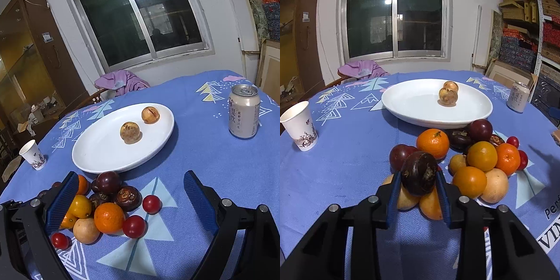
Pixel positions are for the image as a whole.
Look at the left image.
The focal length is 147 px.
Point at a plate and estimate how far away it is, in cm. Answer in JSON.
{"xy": [95, 147], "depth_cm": 37.7}
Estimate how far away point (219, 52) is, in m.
1.019
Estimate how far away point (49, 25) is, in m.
1.004
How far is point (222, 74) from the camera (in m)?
0.443
